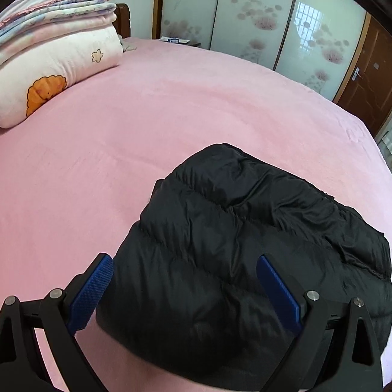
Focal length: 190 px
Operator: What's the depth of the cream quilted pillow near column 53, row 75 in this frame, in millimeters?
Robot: 387
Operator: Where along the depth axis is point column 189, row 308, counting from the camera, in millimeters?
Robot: 144
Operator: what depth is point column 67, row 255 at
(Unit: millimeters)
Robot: 205
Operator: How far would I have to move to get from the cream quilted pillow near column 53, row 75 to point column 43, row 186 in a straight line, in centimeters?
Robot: 45.2
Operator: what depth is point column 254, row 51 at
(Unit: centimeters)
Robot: 134.2
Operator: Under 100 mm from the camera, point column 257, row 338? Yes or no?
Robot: No
